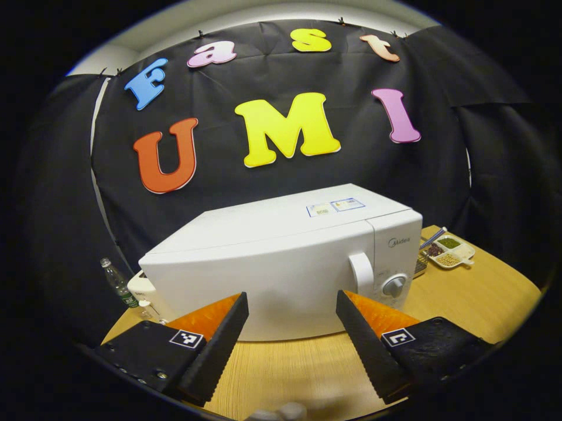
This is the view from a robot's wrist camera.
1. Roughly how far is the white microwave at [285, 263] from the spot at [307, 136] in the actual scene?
56 centimetres.
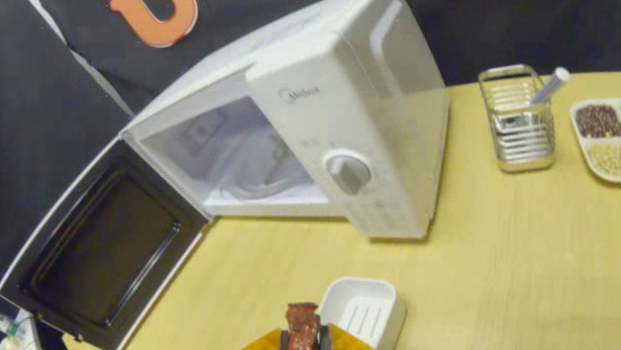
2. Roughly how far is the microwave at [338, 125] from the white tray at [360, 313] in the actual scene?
20 centimetres.
